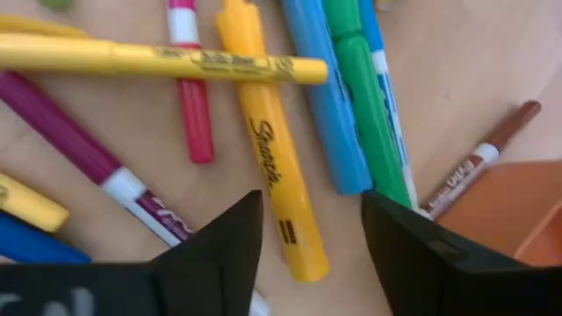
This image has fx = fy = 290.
### Give the depth of the yellow marker near (x=268, y=167) relative to the camera. I need it in centimetres.
about 12.0 cm

### How far away does pixel (x=182, y=21) sit from the point where this was shot (centimetres)?
about 10.7 cm

### Is it pixel (x=508, y=145) or pixel (x=272, y=170) that's closer to the camera?
pixel (x=272, y=170)

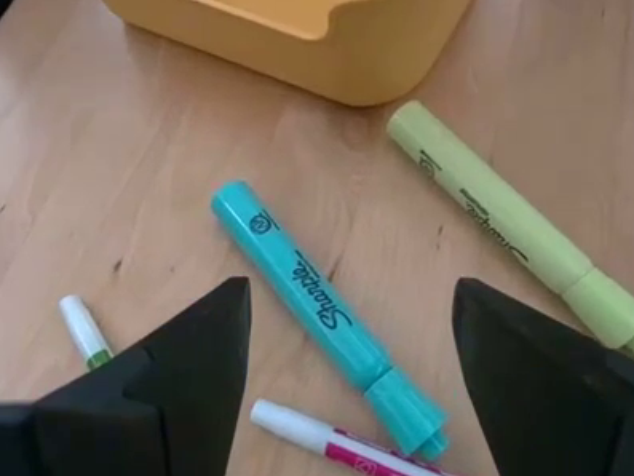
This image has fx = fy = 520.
### Give the depth of pixel (x=272, y=385) relative to the camera. I need it in centimetres.
about 19.0 cm

### How far away does pixel (x=202, y=162) sit from the point where this was shot (centimetres)?
about 23.3 cm

### Is it the teal marker near (x=323, y=315) or pixel (x=120, y=392) that's closer to the camera?
pixel (x=120, y=392)

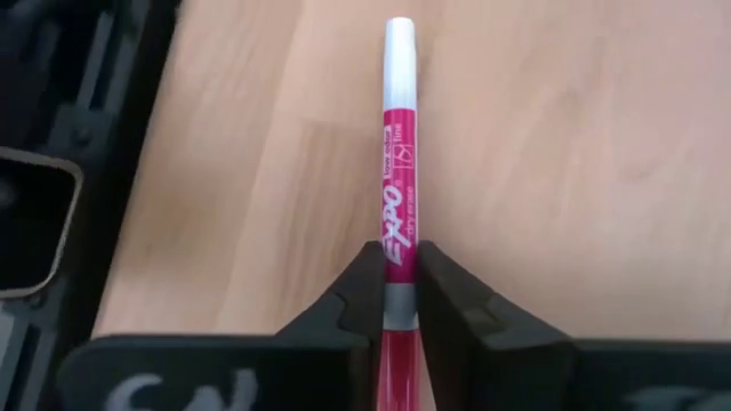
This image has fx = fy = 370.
### Give the depth of the pink marker near (x=394, y=217) relative to the camera. I need it in centimetres.
about 10.6 cm

### How far away does pixel (x=527, y=99) sit from the point where this was shot (centimetres)?
about 11.9 cm

### Is it pixel (x=436, y=381) or pixel (x=464, y=260) that's closer to the camera?
pixel (x=436, y=381)

